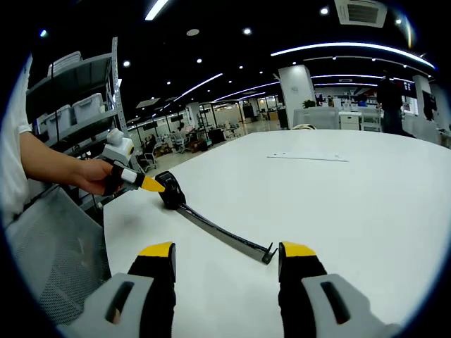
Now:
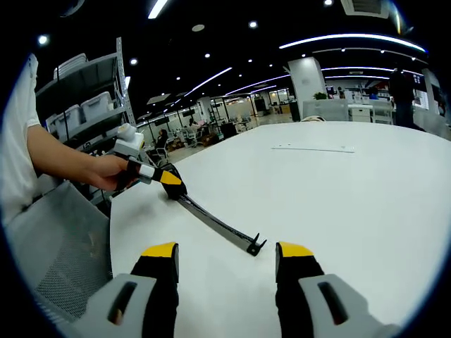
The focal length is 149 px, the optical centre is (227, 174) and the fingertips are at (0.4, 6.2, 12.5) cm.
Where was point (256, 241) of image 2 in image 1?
[269, 251]
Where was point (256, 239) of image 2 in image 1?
[269, 248]
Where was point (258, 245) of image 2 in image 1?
[271, 254]
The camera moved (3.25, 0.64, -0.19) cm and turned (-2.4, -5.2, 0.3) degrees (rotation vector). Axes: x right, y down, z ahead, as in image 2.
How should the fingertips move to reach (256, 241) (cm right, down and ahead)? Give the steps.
In image 1: (269, 251)
Lens distortion: too large to triangulate
Depth ≈ 18.0 cm
Right of the camera ≈ 3.8 cm
Down from the camera ≈ 9.0 cm
Offset = (right, down, depth) - fingertips = (3.8, 9.0, 18.0) - (0.4, 6.2, 12.5) = (3.4, 2.8, 5.5) cm
Would closing now pinch that exact spot? no
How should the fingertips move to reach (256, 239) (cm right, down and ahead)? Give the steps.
In image 1: (269, 248)
Lens distortion: too large to triangulate
Depth ≈ 15.6 cm
Right of the camera ≈ 3.2 cm
Down from the camera ≈ 7.4 cm
Offset = (right, down, depth) - fingertips = (3.2, 7.4, 15.6) - (0.4, 6.2, 12.5) = (2.8, 1.2, 3.1) cm
Would closing now pinch that exact spot? no
